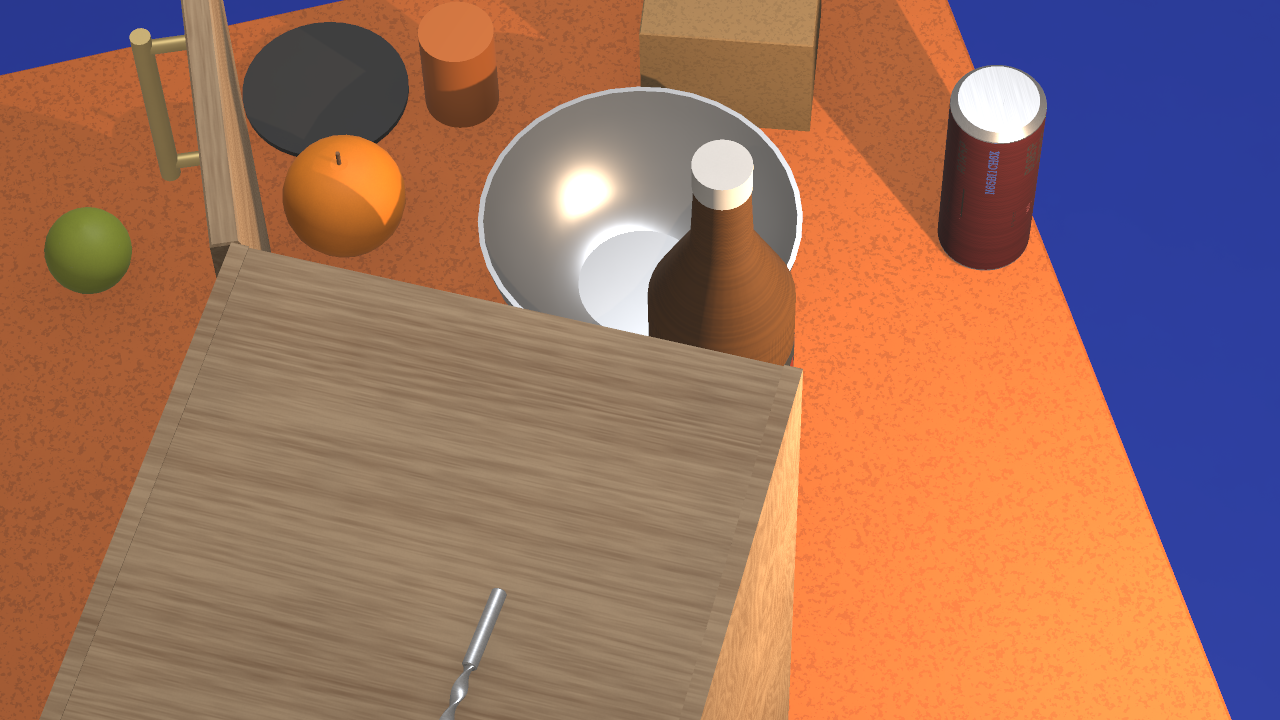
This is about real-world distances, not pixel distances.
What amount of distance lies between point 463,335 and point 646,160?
1.638 ft

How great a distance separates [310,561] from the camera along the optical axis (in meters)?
1.493

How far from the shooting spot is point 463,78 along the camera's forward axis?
2041mm

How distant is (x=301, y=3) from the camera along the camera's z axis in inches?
126.34

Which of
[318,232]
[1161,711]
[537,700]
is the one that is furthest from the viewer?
[318,232]

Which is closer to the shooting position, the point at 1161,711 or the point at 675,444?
the point at 675,444

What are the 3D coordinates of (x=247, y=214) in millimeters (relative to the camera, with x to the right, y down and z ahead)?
(-193, -72, 1728)

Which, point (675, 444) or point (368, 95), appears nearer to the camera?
point (675, 444)

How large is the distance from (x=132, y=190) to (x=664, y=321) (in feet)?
1.404

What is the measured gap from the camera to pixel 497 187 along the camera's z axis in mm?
1984

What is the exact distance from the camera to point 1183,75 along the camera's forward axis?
3.148 m

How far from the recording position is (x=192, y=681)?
146.4 centimetres

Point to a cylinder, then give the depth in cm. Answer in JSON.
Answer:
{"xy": [458, 64], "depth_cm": 202.9}

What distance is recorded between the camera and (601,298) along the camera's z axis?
2.011 meters

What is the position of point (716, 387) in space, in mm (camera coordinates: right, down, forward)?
(34, 12, 1536)

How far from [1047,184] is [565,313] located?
116.5 cm

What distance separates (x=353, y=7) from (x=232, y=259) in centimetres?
58.1

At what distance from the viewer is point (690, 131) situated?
202.0 cm

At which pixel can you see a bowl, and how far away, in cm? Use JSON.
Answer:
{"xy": [615, 200], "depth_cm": 203.8}
